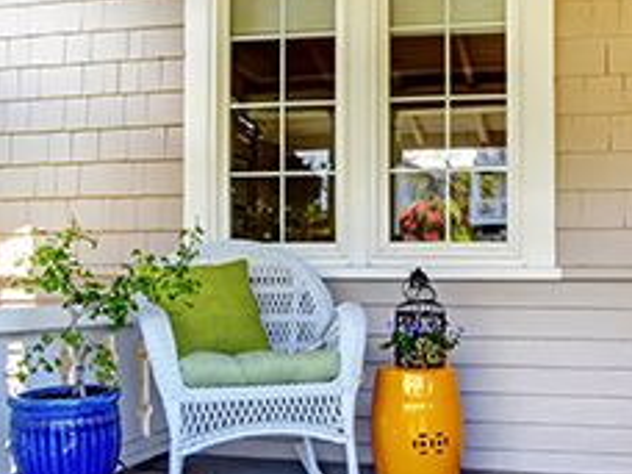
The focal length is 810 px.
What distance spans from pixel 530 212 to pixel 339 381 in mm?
1104

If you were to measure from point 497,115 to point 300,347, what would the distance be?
128cm

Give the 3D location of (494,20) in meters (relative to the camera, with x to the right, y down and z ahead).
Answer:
(0.75, -0.90, 3.46)

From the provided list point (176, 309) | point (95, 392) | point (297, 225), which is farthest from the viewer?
point (297, 225)

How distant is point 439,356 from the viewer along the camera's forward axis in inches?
113

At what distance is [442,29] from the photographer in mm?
3523

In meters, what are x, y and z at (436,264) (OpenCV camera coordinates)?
(0.51, 0.12, 3.41)

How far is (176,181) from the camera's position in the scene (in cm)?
376

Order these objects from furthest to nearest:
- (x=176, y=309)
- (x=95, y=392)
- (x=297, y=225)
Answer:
(x=297, y=225) > (x=176, y=309) > (x=95, y=392)

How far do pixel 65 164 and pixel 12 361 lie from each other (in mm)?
1501

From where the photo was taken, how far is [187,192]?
146 inches

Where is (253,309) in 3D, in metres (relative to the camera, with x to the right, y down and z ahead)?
(-0.24, 0.29, 3.22)

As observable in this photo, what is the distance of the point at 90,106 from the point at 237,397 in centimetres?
181

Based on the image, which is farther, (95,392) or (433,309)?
(433,309)

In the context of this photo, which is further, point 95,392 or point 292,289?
point 292,289

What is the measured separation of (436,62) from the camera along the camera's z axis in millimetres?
3526

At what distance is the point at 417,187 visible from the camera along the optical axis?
3.50 meters

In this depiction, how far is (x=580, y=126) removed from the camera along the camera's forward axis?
332cm

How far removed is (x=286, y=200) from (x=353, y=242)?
14.8 inches

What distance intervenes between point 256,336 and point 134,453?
78cm

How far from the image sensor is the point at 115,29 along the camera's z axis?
390 cm

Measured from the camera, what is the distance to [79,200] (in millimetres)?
3911
